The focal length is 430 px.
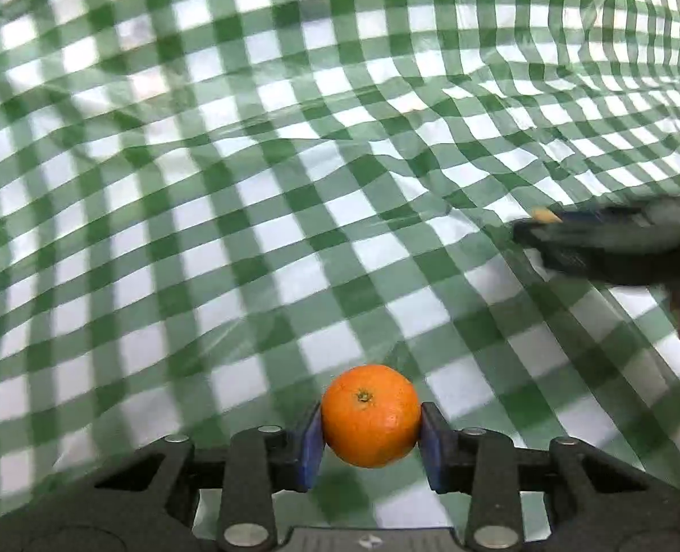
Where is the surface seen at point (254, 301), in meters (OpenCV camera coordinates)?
(-0.058, 0.017, 0.281)

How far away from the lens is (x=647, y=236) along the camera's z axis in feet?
0.467

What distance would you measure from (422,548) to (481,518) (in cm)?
1.3

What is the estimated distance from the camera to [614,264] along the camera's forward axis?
15.2cm

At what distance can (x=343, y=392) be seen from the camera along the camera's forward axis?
0.128 metres

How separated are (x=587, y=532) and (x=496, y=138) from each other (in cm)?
39.3

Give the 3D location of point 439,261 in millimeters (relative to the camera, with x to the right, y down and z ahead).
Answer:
(70, -11, 293)

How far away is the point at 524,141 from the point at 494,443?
37.3 centimetres

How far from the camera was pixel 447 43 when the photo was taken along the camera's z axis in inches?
17.07

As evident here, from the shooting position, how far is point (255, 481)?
0.244 ft

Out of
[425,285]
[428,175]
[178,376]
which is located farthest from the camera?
[428,175]

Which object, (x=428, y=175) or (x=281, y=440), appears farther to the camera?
(x=428, y=175)

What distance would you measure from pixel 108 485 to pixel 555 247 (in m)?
0.191

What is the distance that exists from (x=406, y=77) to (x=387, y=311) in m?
0.298

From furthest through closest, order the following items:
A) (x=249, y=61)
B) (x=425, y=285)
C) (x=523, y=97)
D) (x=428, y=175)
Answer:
(x=523, y=97)
(x=249, y=61)
(x=428, y=175)
(x=425, y=285)

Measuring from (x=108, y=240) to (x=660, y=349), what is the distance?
1.467ft

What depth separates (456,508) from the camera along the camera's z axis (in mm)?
186

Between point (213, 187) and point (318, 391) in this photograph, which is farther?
point (213, 187)

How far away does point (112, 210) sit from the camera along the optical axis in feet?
1.153

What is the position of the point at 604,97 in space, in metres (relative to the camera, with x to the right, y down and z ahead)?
(0.343, -0.246, 0.447)

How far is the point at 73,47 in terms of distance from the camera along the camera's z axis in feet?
1.021

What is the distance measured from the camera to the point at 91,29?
310 millimetres
